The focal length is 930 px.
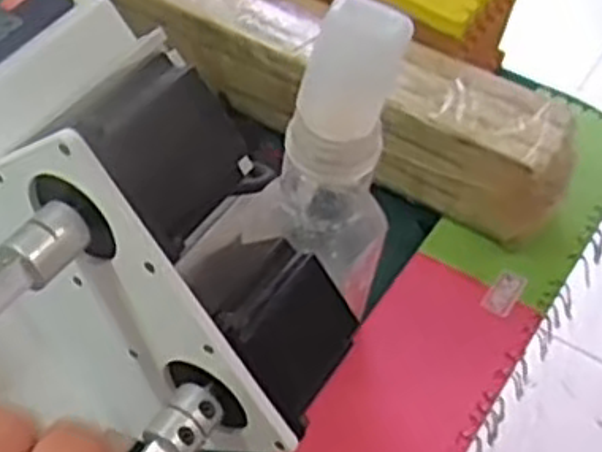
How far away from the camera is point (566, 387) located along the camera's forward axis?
120.6 centimetres

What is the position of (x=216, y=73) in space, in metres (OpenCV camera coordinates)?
(-0.054, -0.095, 0.589)

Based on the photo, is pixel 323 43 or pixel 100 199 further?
pixel 323 43

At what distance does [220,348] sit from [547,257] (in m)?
0.272

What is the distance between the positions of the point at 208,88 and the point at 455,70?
0.514 ft

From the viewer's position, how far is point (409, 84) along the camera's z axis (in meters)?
0.542

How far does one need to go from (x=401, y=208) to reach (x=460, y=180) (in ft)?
0.160

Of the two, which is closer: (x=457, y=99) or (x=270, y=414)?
(x=270, y=414)

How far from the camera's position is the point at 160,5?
0.586 m

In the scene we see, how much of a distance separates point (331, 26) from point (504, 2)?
0.908 ft

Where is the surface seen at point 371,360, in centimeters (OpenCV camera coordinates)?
(3.5, 6.9, 47.2)

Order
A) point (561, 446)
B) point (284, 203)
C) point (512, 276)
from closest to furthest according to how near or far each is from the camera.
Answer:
point (284, 203), point (512, 276), point (561, 446)

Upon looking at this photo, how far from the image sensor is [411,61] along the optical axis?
1.787ft

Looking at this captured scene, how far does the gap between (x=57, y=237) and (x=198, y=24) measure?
1.015 ft

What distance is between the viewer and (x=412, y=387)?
470 millimetres

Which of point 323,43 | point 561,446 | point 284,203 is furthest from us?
point 561,446

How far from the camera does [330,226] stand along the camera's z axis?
0.414 m

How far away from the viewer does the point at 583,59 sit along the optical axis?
5.455ft

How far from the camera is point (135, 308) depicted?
324mm

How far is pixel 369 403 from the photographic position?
457 mm

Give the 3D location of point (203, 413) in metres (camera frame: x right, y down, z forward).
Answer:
(-0.035, 0.066, 0.323)

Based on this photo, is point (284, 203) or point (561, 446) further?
point (561, 446)

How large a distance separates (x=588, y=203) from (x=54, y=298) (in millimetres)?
336
